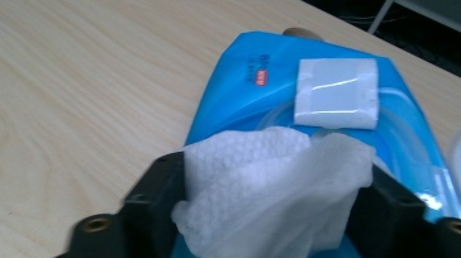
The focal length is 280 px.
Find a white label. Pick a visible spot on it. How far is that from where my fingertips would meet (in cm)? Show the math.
Where the fingertips would meet: at (254, 167), depth: about 11.2 cm
White label: at (336, 92), depth: about 13.1 cm
Forward = object depth - fingertip depth = 13.1 - 11.2 = 1.9 cm
Right of the fingertips: about 4.1 cm
Down from the fingertips: about -3.5 cm
Total distance = sqrt(forward^2 + right^2 + down^2) = sqrt(1.9^2 + 4.1^2 + (-3.5)^2) = 5.7 cm
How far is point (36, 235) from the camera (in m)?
0.140
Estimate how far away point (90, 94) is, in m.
0.201
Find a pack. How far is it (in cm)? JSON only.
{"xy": [250, 89], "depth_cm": 14.6}
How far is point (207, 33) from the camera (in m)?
0.271
